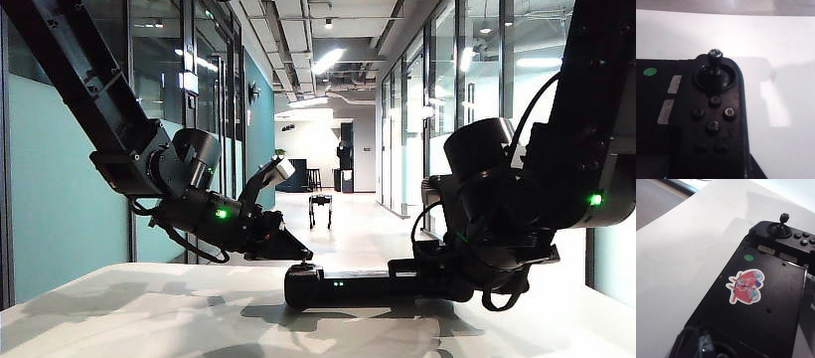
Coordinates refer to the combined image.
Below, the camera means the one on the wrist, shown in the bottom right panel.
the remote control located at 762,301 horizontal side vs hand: Right.
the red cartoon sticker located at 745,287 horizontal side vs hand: Right.
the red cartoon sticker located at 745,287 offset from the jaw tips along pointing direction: 69 mm.
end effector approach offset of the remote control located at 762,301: 56 mm.
